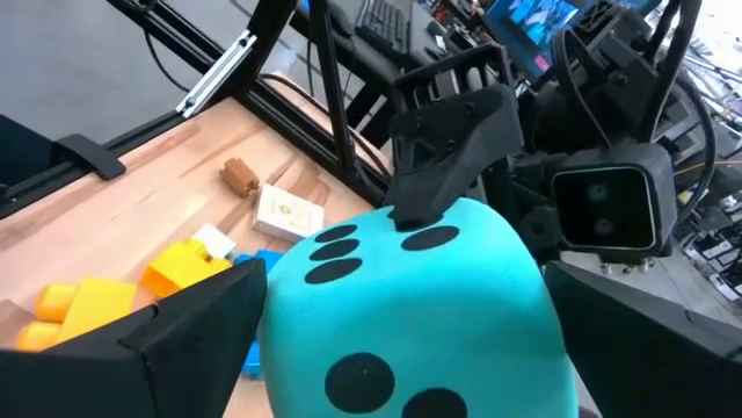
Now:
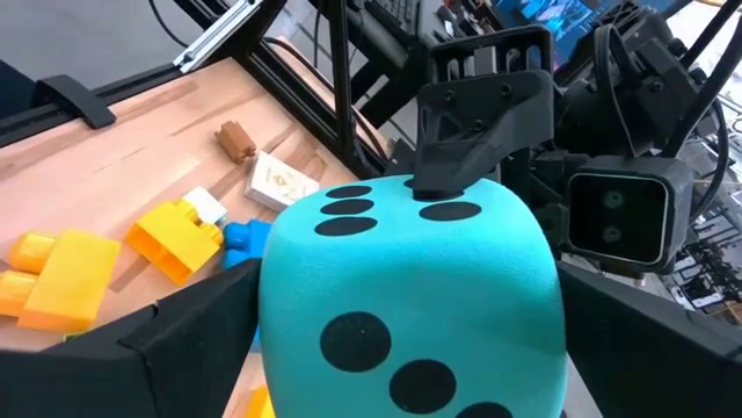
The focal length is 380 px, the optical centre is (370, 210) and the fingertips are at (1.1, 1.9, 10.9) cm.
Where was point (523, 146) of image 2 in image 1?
[498, 158]
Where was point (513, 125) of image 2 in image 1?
[482, 141]
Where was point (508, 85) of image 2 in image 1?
[471, 104]
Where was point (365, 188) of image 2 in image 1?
[351, 227]
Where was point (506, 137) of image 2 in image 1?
[478, 153]
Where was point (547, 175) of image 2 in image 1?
[529, 180]
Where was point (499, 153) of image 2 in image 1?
[473, 170]
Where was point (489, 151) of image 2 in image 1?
[463, 170]
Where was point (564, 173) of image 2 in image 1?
[544, 175]
